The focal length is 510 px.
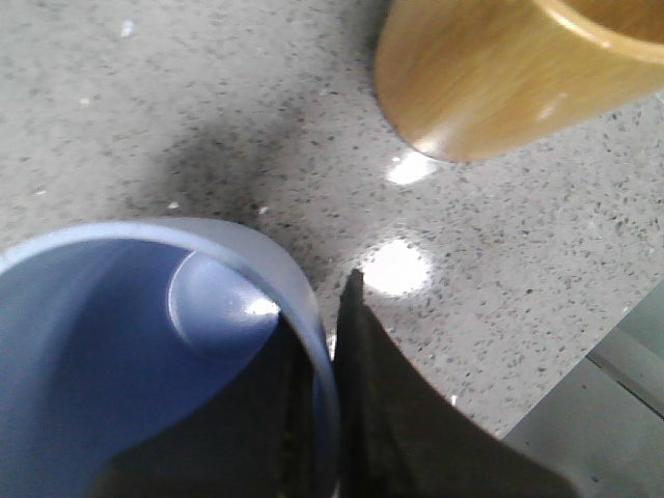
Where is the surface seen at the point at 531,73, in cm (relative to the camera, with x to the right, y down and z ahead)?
(4.3, -3.3, 11.1)

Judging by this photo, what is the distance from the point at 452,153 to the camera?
203mm

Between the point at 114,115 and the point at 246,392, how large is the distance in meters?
0.17

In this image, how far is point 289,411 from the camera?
7.4cm

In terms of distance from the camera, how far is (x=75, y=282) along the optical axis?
125mm

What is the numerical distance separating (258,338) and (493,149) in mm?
113

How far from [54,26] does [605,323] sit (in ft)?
0.88

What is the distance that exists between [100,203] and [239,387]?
16.3 centimetres

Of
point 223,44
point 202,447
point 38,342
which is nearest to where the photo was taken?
point 202,447

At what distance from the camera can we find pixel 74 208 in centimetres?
21.6

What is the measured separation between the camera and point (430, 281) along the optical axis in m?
0.22

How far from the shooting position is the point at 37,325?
0.384 ft

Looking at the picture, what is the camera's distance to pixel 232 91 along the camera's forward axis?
219 millimetres

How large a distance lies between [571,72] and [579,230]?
0.14m

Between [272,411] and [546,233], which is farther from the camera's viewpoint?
[546,233]

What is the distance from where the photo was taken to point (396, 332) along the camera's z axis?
0.22 m

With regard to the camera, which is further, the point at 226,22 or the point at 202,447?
the point at 226,22

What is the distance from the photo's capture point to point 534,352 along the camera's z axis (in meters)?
0.22

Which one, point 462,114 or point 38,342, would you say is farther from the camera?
point 462,114

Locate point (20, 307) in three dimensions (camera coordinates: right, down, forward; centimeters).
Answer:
(-6.5, 1.7, 10.7)

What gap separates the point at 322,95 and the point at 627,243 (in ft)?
0.49

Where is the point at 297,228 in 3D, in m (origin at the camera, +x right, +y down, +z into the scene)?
(-0.015, 0.001, 0.219)

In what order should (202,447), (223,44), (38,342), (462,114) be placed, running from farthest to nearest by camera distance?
(223,44)
(462,114)
(38,342)
(202,447)
